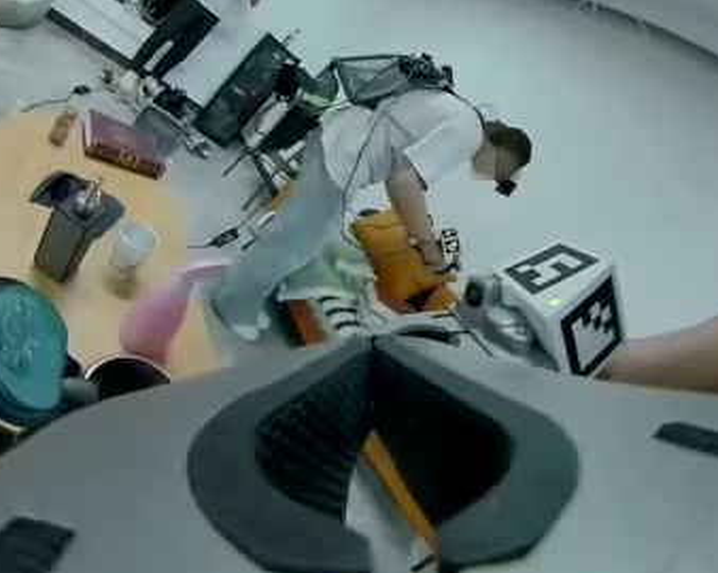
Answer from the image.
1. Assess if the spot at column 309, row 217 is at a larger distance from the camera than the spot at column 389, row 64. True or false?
true
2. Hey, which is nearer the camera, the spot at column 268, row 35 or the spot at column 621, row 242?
spot at column 621, row 242
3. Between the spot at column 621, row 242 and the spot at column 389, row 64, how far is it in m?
1.45
